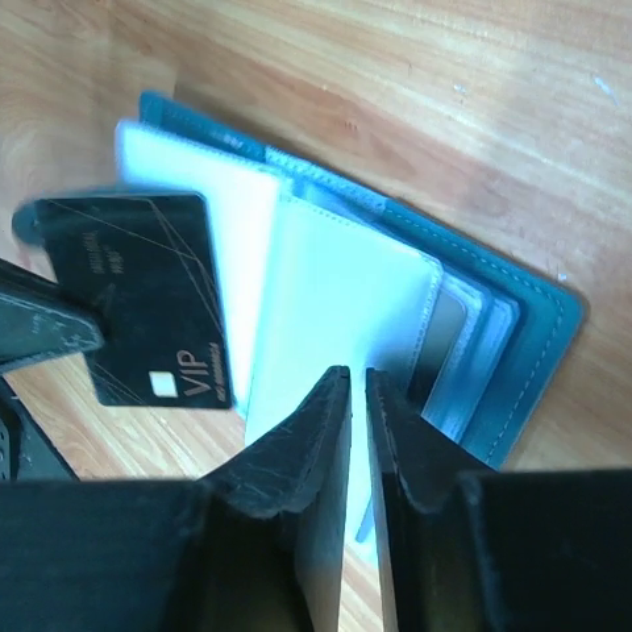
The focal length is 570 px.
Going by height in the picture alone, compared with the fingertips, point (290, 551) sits lower.
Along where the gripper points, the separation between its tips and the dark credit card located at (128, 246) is 2 in.
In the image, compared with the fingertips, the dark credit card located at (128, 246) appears higher.
